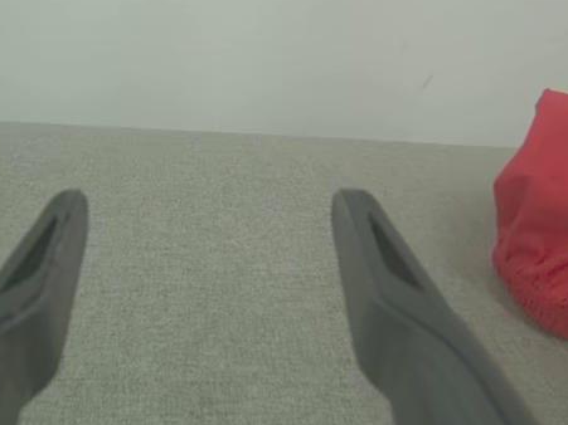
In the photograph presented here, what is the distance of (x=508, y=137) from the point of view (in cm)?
69.5

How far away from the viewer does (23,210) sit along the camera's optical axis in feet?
1.069

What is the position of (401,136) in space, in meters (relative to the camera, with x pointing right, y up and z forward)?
(0.124, 0.082, 0.676)

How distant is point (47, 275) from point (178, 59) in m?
0.540

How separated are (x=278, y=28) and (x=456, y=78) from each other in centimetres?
19.4

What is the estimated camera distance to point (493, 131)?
27.23 inches

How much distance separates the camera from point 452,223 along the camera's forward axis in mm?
373

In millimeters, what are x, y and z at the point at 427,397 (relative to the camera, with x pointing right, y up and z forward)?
(17, -22, 77)

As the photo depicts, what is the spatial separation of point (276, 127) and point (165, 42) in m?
0.146

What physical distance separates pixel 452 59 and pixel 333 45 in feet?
0.411

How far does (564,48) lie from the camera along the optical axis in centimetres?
65.7

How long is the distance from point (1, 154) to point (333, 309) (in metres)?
0.245

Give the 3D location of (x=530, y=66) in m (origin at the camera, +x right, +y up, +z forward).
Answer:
(0.253, 0.152, 0.661)

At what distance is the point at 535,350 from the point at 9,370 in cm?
25.9

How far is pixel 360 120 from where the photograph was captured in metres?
0.660

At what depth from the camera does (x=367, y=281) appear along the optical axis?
93 millimetres

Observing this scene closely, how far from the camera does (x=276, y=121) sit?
0.645 meters

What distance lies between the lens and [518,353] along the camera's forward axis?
28.2 cm
